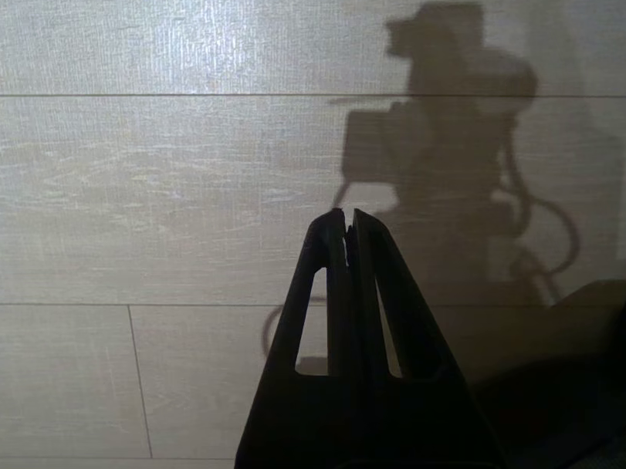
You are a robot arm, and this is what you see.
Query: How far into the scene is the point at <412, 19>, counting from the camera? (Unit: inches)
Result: 15.4 inches.
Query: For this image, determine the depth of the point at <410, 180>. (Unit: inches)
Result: 17.3 inches.
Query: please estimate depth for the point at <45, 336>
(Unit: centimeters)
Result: 49.2 centimeters.
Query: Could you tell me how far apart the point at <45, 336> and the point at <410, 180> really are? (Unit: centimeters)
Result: 38.6 centimeters.
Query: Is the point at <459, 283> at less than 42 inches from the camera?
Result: Yes.
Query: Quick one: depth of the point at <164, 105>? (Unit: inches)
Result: 16.2 inches.
